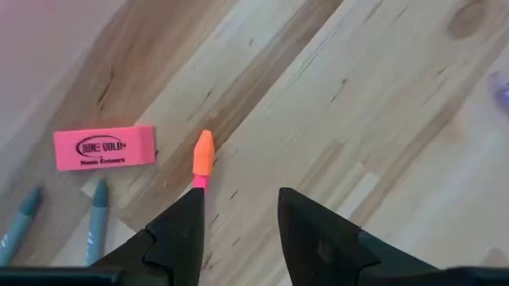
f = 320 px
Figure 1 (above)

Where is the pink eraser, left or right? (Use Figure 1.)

Left

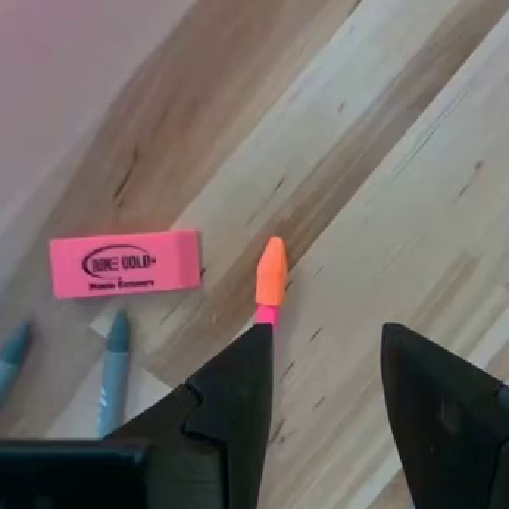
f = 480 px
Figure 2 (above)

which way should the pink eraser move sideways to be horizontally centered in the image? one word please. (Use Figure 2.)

Right

